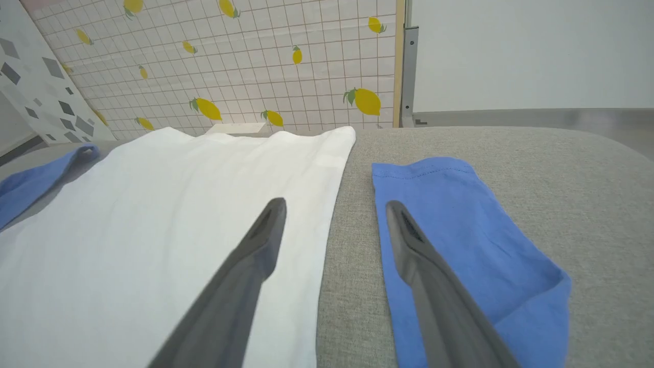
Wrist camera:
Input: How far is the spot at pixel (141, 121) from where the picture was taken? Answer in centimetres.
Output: 105.7 centimetres.
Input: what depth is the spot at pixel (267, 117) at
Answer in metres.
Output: 0.932 metres.
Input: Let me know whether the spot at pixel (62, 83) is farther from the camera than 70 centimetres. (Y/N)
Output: Y.
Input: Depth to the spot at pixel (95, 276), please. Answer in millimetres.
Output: 203 millimetres.
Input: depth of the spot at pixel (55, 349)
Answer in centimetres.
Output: 16.1 centimetres.
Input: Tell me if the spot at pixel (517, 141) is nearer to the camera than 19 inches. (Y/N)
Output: Y.
